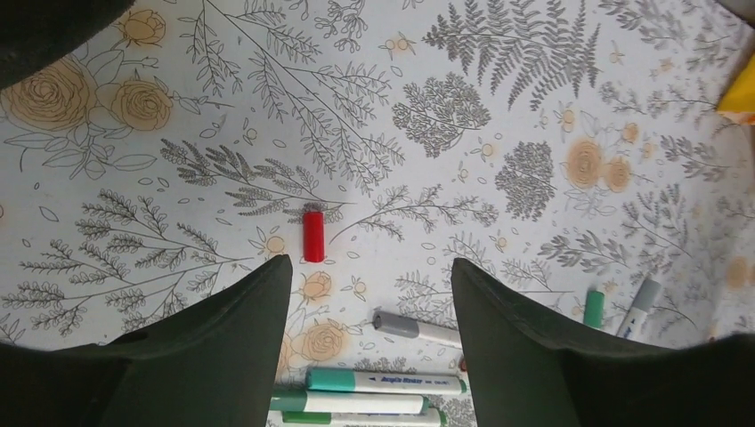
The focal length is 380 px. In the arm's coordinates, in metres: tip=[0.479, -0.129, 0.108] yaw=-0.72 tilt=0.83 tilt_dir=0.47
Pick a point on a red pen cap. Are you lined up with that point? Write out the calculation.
Red pen cap: at (312, 218)
Going straight down, the gripper lands at: (318, 230)
Gap right in the image ≈ -0.003 m
Gap up in the image ≈ 0.008 m
Image right, in the arm's axes = (cos(yaw), sin(yaw)) = (cos(-0.72), sin(-0.72)) = (0.752, -0.659)
Image up, in the arm's axes = (-sin(yaw), cos(yaw)) = (0.659, 0.752)
Move = gap right · image right + gap up · image up = -0.003 · (0.752, -0.659) + 0.008 · (0.659, 0.752) = (0.003, 0.008) m
New position = tip + move = (0.479, -0.129) + (0.003, 0.008) = (0.482, -0.121) m
Distance to move = √(0.003² + 0.008²) = 0.009 m
Lined up (within 0.02 m)? 0.009 < 0.02, so yes
